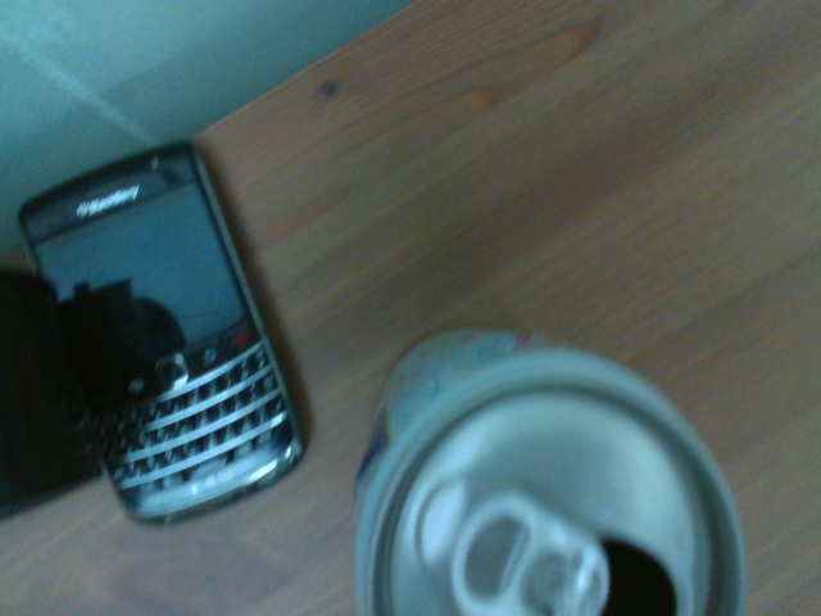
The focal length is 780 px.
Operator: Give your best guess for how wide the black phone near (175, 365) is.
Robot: Best guess: 5.7 cm.
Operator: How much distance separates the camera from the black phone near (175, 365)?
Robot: Roughly 23.9 cm from the viewpoint.
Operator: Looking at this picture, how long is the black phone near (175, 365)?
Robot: I'd guess 10.8 cm.
